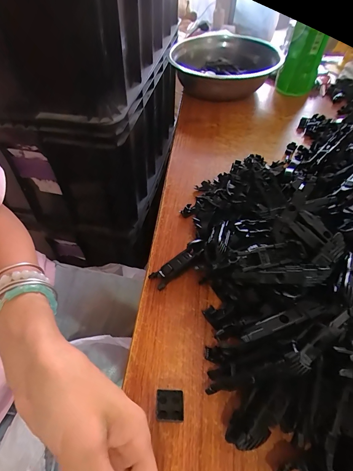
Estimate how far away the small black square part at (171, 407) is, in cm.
21.0
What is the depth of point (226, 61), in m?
0.484
